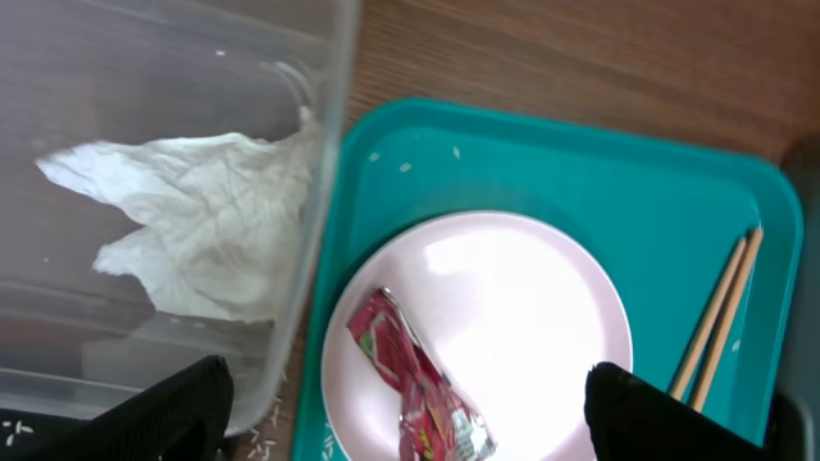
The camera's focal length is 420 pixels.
distance from camera to the plate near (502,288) (metres)? Tell me briefly.
0.259 m from the camera.

Shift needed to aim at the red snack wrapper, excluding any forward motion (metres)? Tell me briefly.
Correction is 0.020 m right and 0.141 m down.

How far is the smooth teal plastic serving tray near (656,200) laterally from where the fingertips are (metres)? Tell me briefly.
Maybe 0.163 m right.

How far forward must the end effector still travel before its fingertips come level with the smooth teal plastic serving tray (metres)? Tell me briefly.
0.186 m forward.

Estimate how much forward motion is left before the fingertips come level with the red snack wrapper. In metres, please. Tell me briefly.
Around 0.095 m forward.

Is the plate positioned to the left or right of the gripper in this frame? Tell me briefly.
Right!

